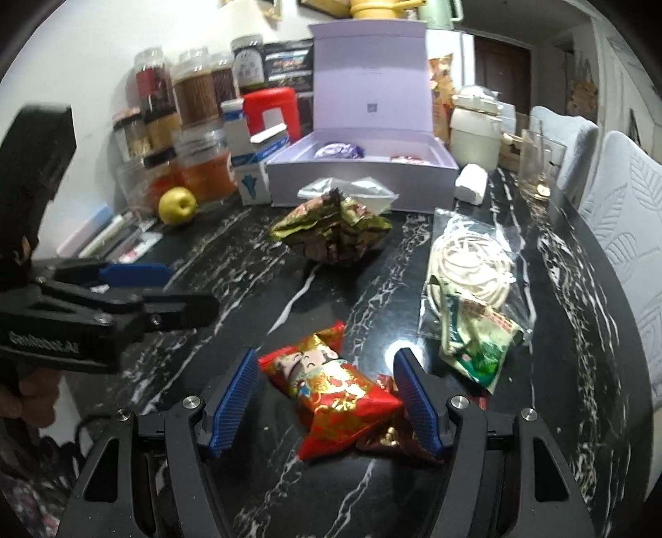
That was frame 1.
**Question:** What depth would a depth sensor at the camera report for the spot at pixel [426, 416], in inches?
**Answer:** 2.7 inches

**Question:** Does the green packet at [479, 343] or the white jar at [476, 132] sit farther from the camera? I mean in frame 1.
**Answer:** the white jar

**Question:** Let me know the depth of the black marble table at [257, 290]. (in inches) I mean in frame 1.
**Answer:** 7.9 inches

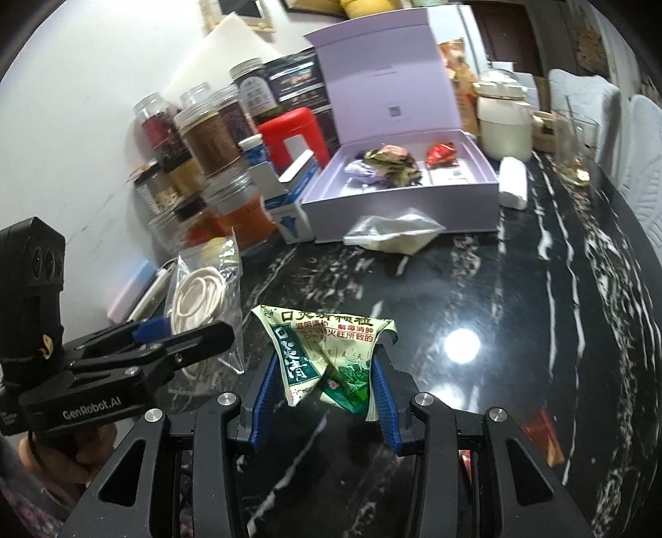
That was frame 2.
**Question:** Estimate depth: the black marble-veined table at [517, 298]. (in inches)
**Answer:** 6.7 inches

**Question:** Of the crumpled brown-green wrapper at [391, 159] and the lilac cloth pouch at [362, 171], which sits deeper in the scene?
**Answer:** the lilac cloth pouch

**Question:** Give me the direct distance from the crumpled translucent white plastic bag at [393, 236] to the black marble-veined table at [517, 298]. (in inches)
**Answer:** 4.9 inches

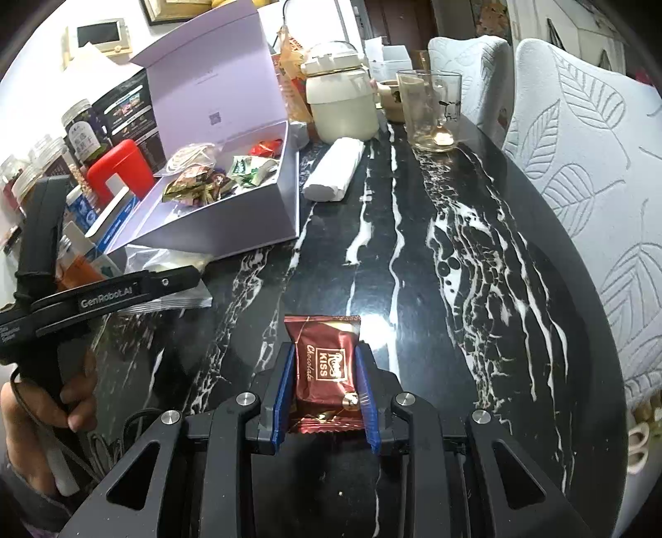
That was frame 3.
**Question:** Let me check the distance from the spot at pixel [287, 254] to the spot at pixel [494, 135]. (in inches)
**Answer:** 17.5 inches

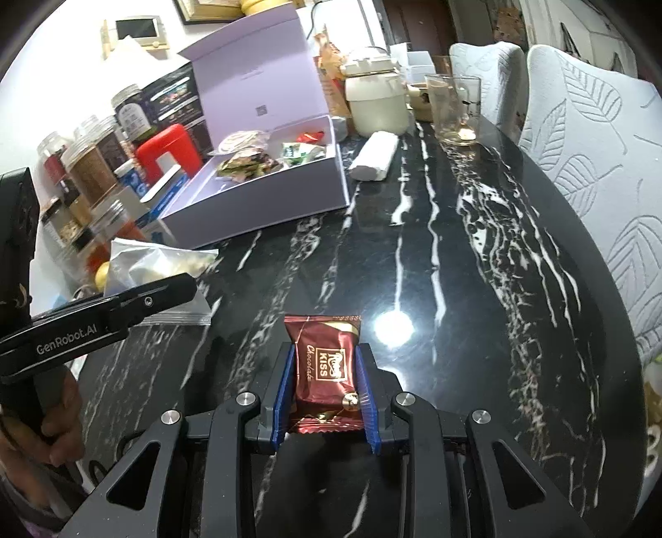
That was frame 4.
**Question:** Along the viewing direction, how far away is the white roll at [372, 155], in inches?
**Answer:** 11.3 inches

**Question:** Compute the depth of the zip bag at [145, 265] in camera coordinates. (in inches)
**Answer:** 5.7 inches

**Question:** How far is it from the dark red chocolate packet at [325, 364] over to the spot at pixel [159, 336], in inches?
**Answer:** 7.7 inches

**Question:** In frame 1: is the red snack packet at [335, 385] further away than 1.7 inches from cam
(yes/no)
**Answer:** yes

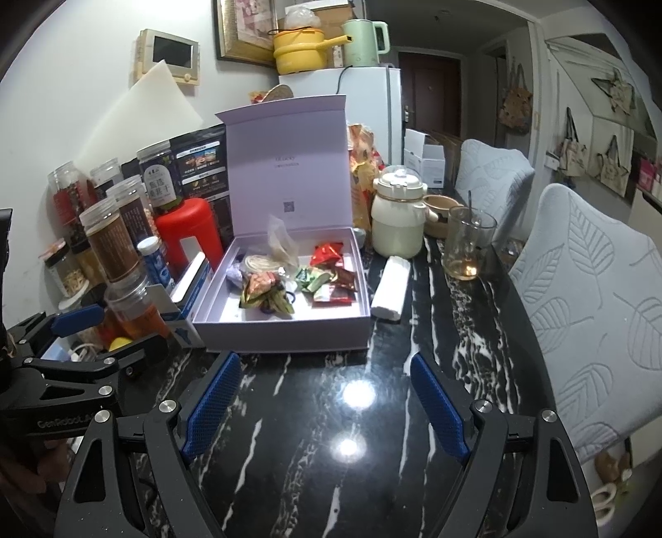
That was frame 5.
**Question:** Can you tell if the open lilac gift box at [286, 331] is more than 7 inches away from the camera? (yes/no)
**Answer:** yes

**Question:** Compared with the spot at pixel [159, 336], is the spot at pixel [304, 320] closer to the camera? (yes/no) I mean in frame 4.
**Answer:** yes

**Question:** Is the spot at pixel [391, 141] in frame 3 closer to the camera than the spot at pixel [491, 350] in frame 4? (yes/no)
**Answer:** no

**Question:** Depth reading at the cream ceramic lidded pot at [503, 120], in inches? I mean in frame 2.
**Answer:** 10.2 inches

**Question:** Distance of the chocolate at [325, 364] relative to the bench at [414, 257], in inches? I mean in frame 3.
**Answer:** 4.5 inches

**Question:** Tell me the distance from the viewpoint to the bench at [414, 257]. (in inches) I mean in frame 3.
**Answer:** 7.2 inches

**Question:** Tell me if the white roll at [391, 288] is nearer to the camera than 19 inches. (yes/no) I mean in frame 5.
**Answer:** yes

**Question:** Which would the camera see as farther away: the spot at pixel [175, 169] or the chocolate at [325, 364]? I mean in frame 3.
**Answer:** the spot at pixel [175, 169]

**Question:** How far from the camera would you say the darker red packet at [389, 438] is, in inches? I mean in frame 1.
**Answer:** 4.0 inches

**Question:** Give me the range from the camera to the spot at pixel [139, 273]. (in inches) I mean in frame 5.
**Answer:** 11.2 inches

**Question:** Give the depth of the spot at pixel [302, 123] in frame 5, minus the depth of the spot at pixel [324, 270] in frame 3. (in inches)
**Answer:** 7.7 inches

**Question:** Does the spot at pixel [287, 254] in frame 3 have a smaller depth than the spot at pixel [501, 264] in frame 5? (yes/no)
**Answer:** yes

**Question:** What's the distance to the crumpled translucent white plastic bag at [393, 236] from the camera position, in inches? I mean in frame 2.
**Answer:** 8.4 inches

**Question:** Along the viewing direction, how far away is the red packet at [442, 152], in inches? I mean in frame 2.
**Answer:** 12.9 inches

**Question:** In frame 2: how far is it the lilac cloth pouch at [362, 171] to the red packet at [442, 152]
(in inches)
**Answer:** 5.2 inches

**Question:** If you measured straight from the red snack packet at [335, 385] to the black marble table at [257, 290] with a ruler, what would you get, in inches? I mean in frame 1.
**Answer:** 4.7 inches

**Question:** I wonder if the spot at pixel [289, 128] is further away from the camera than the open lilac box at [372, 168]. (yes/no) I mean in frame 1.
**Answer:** yes

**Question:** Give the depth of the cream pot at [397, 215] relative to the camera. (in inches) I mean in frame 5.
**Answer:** 15.5 inches

